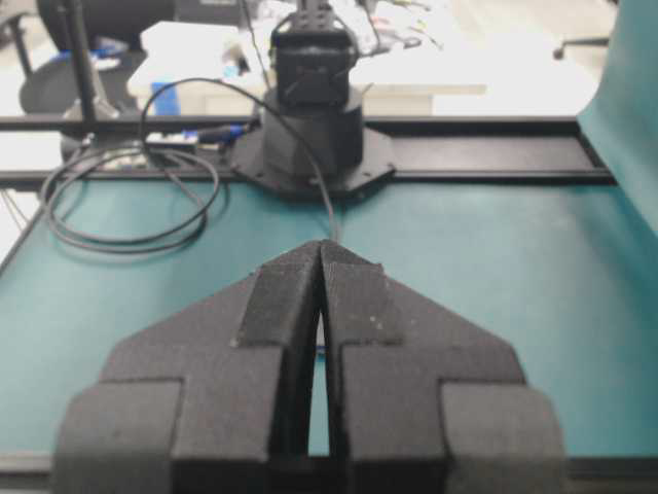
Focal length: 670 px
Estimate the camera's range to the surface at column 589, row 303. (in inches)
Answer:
18.5 inches
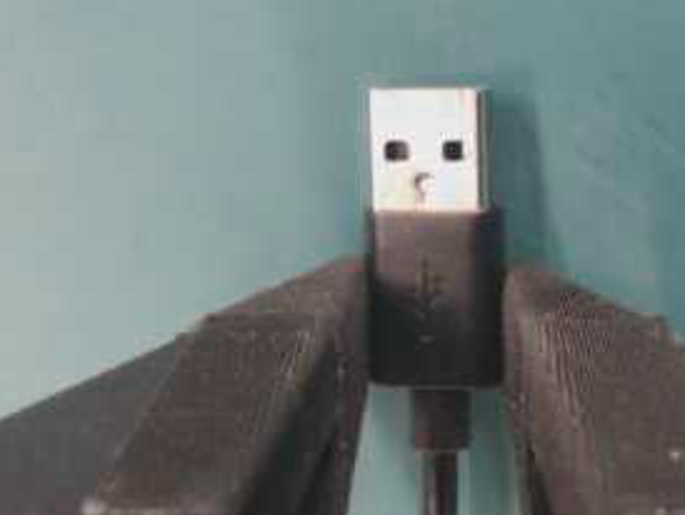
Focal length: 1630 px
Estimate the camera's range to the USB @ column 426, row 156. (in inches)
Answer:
6.6 inches
